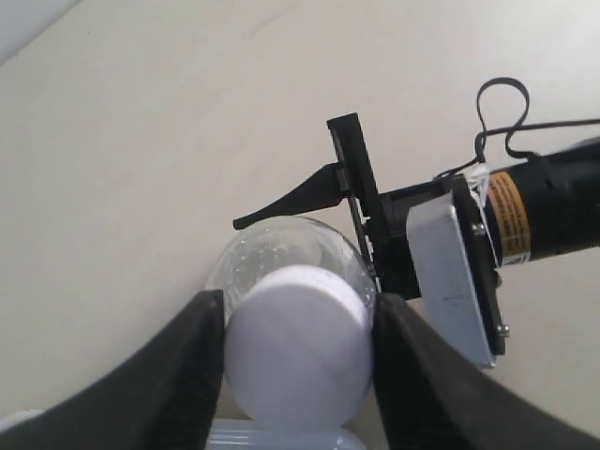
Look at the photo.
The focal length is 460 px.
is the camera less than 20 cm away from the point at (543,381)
No.

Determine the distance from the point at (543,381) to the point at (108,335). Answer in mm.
299 mm.

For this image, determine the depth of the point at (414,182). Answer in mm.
354 mm.

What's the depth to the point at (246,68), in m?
0.379 m.

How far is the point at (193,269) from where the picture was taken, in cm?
33.1 cm.

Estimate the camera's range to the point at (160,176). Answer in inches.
13.8 in.

